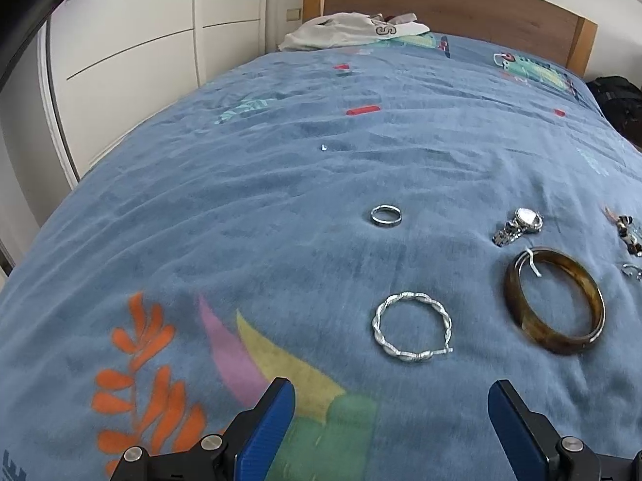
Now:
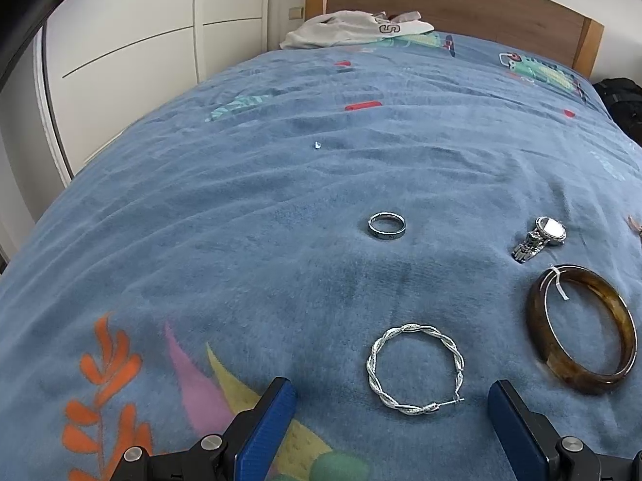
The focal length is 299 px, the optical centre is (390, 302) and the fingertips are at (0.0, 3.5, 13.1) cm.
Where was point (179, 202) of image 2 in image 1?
[202, 196]
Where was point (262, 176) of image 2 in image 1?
[277, 174]
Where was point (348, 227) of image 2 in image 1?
[354, 216]
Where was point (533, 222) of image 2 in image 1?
[512, 212]
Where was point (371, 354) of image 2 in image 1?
[376, 315]
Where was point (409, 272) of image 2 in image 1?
[405, 252]
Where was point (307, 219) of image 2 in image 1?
[319, 210]
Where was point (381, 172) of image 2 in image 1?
[381, 171]
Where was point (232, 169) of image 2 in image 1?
[248, 167]
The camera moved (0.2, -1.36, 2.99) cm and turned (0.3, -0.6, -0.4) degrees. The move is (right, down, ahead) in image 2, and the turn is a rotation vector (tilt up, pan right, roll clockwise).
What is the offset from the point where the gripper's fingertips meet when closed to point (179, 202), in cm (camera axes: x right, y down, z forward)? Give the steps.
In image 1: (202, 196)
Lens distortion: too large to triangulate
Depth by eye ≈ 15.8 cm
Right of the camera ≈ -14.4 cm
Down from the camera ≈ -6.8 cm
From the fingertips = (right, down, depth) − fingertips = (-14.4, -6.8, 15.8) − (0.0, 3.5, 13.1) = (-14.4, -10.3, 2.7) cm
Between the fingers? no
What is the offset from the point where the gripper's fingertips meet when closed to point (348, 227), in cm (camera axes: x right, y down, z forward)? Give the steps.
In image 1: (354, 216)
Lens distortion: small
Corrected for the turn = (354, 216) rotated by (-0.3, 0.6, 0.4) degrees = (358, 218)
Shift in x = 358 − 348 = 10 px
Pixels from centre = 358 − 390 = -32 px
Depth = (focal length × move right − pixels from centre × move ahead) / shift = (299 × 0.2 − (-32) × 2.99) / 10 = (59.8 − (-95.68)) / 10 = 155.48 / 10 = 15.5 cm
Right of the camera ≈ -2.3 cm
Down from the camera ≈ -4.1 cm
From the fingertips = (right, down, depth) − fingertips = (-2.3, -4.1, 15.5) − (0.0, 3.5, 13.1) = (-2.3, -7.6, 2.4) cm
Between the fingers? no
